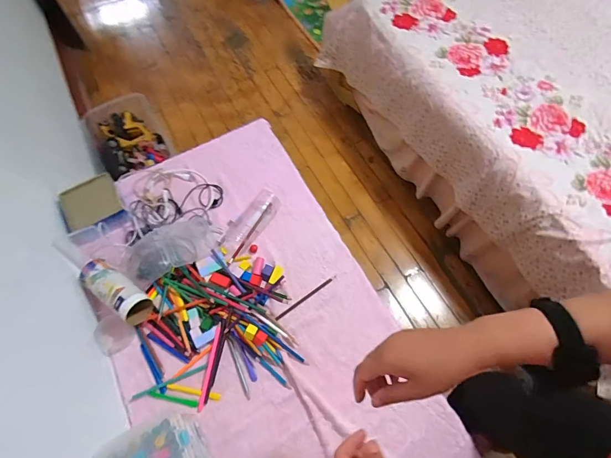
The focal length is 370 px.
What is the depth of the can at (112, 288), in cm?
75.9
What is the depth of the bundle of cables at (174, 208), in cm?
88.8
